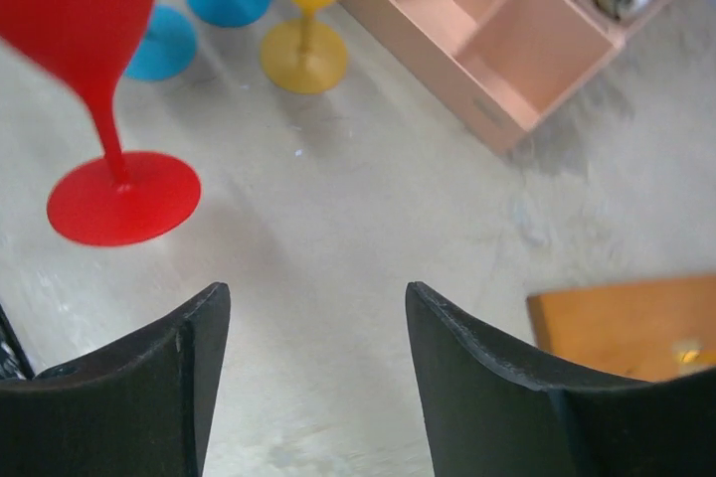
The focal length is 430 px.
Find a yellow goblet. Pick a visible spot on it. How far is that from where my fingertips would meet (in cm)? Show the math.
Where the fingertips would meet: at (317, 289), depth ≈ 15.0 cm
Yellow goblet: at (303, 49), depth ≈ 36.0 cm
Forward = object depth - fingertip depth = 36.0 - 15.0 = 21.0 cm
Right of the fingertips ≈ -1.4 cm
Down from the fingertips ≈ -17.9 cm
Total distance = √(forward² + right² + down²) = √(21.0² + (-1.4)² + (-17.9)²) = 27.6 cm
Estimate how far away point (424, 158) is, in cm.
35.2
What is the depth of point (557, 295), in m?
0.31
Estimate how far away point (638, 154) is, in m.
0.38
